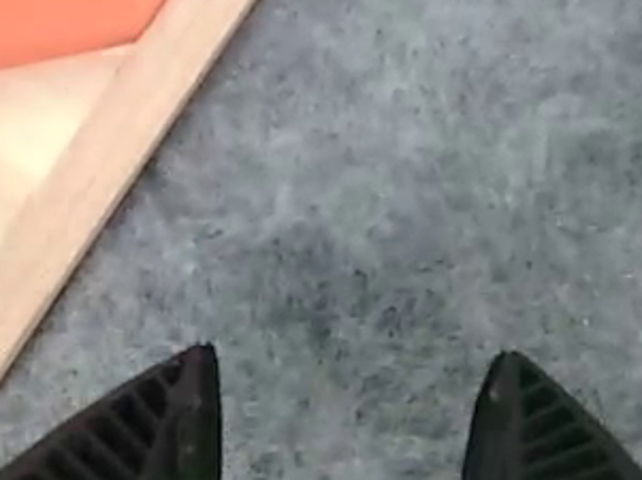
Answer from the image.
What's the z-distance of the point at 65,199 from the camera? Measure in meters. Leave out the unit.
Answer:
0.141
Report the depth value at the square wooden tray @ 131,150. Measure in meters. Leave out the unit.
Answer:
0.142
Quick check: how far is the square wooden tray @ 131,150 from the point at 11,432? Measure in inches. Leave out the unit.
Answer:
1.9
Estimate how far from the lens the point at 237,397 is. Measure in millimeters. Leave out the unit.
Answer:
154
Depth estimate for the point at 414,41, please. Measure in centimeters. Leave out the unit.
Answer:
15.5
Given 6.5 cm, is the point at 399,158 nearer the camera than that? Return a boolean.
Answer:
False
